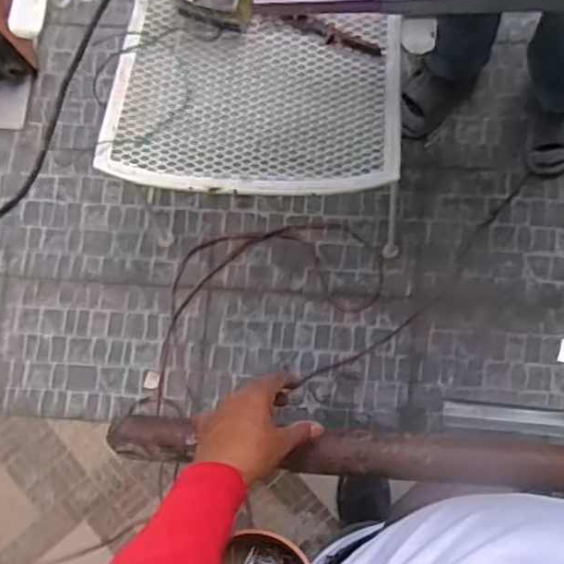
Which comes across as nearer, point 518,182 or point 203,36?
point 203,36

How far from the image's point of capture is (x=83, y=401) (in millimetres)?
1588

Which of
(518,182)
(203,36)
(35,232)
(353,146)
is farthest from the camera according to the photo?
(35,232)

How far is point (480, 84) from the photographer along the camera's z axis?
1.65 meters

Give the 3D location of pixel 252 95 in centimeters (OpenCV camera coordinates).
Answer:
(-4.5, -33.7, 132.1)

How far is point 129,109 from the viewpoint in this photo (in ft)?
4.36

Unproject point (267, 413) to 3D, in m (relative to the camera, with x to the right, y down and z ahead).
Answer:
(-0.011, 0.117, 0.594)

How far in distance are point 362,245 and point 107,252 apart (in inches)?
23.45

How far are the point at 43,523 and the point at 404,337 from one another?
91.6 cm

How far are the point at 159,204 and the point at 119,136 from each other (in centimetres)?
34.5

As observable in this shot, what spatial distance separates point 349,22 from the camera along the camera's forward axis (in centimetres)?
129.0

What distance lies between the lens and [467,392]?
1.44 meters

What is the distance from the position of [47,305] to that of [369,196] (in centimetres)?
78.5

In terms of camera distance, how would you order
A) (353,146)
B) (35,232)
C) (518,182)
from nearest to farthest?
(353,146) < (518,182) < (35,232)

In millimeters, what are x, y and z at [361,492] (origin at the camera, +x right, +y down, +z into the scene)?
(167, 441, 1366)

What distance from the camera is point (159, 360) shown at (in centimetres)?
158.6

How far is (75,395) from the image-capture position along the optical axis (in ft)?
5.23

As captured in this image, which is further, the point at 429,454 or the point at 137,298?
the point at 137,298

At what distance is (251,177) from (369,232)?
1.320 ft

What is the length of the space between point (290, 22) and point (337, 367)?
69.0 centimetres

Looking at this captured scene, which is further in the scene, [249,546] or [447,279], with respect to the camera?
[447,279]

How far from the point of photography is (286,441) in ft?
1.99

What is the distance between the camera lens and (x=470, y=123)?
1.58 m
